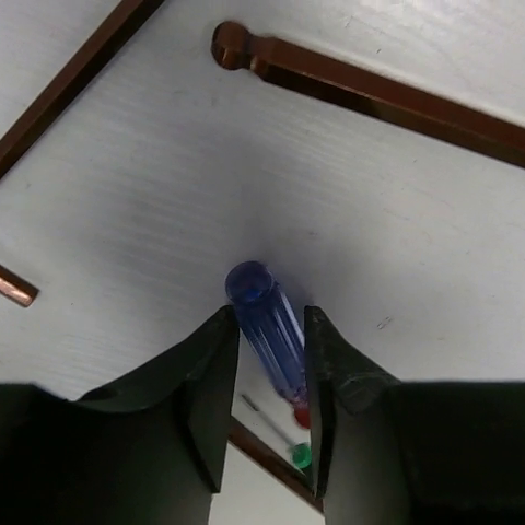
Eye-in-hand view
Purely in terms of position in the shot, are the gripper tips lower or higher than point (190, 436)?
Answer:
higher
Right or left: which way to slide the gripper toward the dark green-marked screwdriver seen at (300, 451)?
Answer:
right
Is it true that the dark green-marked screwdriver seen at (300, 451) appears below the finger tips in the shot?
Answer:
yes
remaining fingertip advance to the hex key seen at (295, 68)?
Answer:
about 17 mm
